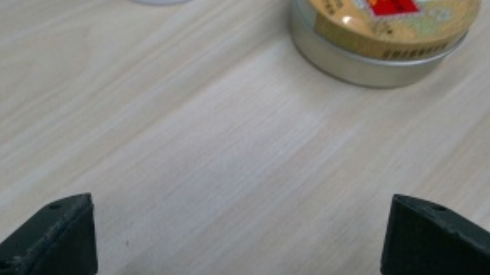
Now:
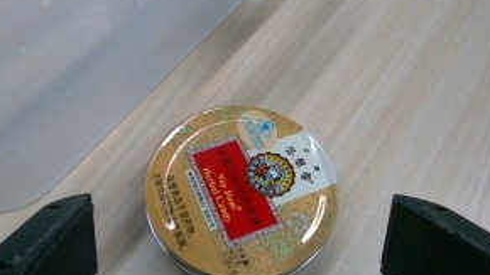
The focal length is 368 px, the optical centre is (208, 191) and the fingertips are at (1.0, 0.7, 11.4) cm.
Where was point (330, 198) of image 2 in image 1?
[473, 2]
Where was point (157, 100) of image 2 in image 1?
out of view
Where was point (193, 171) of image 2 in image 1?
out of view
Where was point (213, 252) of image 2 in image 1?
[360, 21]
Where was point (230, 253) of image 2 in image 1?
[375, 24]
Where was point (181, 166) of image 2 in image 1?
out of view
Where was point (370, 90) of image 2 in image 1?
out of view
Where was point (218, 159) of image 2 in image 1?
out of view
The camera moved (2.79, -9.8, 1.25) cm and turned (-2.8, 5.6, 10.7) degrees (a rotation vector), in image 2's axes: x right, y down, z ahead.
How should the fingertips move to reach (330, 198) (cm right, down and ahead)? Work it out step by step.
Match in image 1: (473, 2)
Lens distortion: small
Corrected for the turn = (473, 2) rotated by (2.8, -5.6, -10.7) degrees = (390, -51)
Disparity in y = -51 - 198 = -249 px
Pixels from centre = -51 - 191 = -242 px
Depth = (focal length × move down - pixels from centre × move ahead) / disparity = (368 × (-9.8) - (-242) × 1.25) / (-249) = (-3606.4 - (-302.5)) / (-249) = -3303.9 / (-249) = 13.3 cm
Right of the camera = (x - centre x) × depth / focal length = (330 - 208) × 13.3 / 368 = 4.4 cm
Down from the camera = (y - centre y) × depth / focal length = (198 - 191) × 13.3 / 368 = 0.3 cm
Offset = (right, down, depth) - fingertips = (4.4, 0.3, 13.3) - (1.0, 0.7, 11.4) = (3.4, -0.4, 1.9) cm
Would closing now pinch that exact spot? no
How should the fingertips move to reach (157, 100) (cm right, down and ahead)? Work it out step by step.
Match in image 1: out of view, so can't triangulate
Depth ≈ 17.8 cm
Right of the camera = (x - centre x) × depth / focal length = (157 - 208) × 17.8 / 368 = -2.5 cm
Down from the camera = (y - centre y) × depth / focal length = (100 - 191) × 17.8 / 368 = -4.4 cm
Offset = (right, down, depth) - fingertips = (-2.5, -4.4, 17.8) - (1.0, 0.7, 11.4) = (-3.5, -5.1, 6.4) cm
Would closing now pinch that exact spot? no
